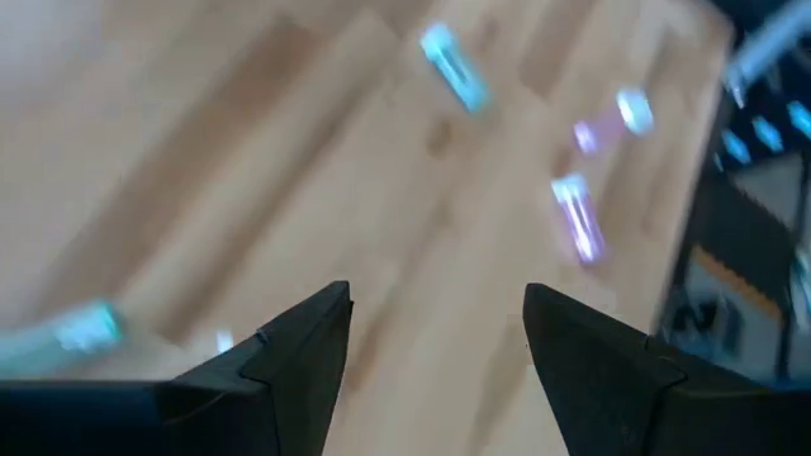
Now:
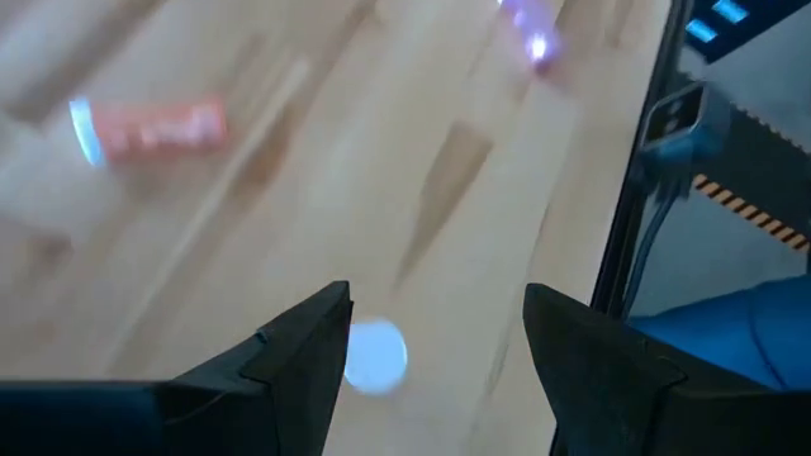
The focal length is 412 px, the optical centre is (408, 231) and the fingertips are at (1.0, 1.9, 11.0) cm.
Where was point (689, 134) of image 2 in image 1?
[706, 341]
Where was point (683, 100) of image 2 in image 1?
[702, 311]
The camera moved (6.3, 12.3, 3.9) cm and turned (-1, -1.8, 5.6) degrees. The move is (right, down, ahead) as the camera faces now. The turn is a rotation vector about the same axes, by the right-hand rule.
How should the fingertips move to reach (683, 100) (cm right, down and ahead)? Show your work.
Same point in image 1: (702, 311)
Lens distortion: small
With the camera's turn undone = (702, 311) rotated by (1, 1.8, -5.6) degrees = (727, 275)
Parallax in y = 275 − 100 = 175 px
Pixels from centre = 275 − 231 = 44 px
Depth = (focal length × move down − pixels from centre × move ahead) / parallax = (412 × 12.3 − 44 × 3.9) / 175 = (5067.6 − 171.6) / 175 = 4896 / 175 = 28.0 cm
Right of the camera ≈ 19.0 cm
Down from the camera ≈ -9.0 cm
Offset = (right, down, depth) − fingertips = (19.0, -9.0, 28.0) − (1.0, 1.9, 11.0) = (18.0, -10.9, 17.0) cm
Between the fingers? no
